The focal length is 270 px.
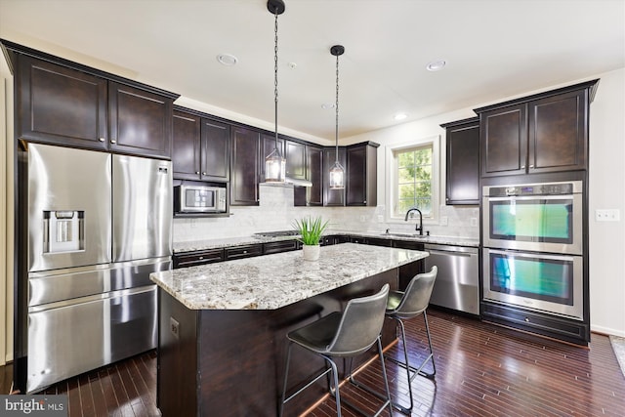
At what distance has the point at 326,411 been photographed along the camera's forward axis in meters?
1.82

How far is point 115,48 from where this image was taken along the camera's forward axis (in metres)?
2.40

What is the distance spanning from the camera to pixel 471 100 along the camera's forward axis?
3.61m

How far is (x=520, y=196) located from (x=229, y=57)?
3.41 m

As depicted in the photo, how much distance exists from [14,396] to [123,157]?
188 centimetres

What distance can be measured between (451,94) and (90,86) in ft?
12.6

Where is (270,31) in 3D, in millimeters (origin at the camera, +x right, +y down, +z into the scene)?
(-350, -1455, 2207)

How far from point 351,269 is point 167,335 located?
120 cm

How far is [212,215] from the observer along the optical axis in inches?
137

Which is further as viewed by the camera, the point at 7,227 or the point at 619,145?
the point at 619,145

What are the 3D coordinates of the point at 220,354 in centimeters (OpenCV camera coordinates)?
(-47, 75, 136)

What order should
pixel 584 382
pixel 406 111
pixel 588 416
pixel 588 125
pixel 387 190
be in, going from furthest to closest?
1. pixel 387 190
2. pixel 406 111
3. pixel 588 125
4. pixel 584 382
5. pixel 588 416

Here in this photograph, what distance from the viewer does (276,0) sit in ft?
6.06

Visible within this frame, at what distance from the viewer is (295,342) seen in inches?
59.7

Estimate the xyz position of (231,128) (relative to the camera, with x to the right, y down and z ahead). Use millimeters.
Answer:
(-1108, -1101, 3688)

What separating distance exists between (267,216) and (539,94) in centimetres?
386

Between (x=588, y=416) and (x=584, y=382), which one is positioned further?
(x=584, y=382)

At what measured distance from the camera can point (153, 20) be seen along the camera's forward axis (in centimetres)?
206

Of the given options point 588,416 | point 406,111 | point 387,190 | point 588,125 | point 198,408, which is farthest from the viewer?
point 387,190

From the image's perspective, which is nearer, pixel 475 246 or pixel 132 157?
pixel 132 157

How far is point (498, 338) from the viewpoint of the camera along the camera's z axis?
2.85m

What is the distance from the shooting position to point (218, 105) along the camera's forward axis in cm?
380

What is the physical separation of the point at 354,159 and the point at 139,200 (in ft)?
11.4
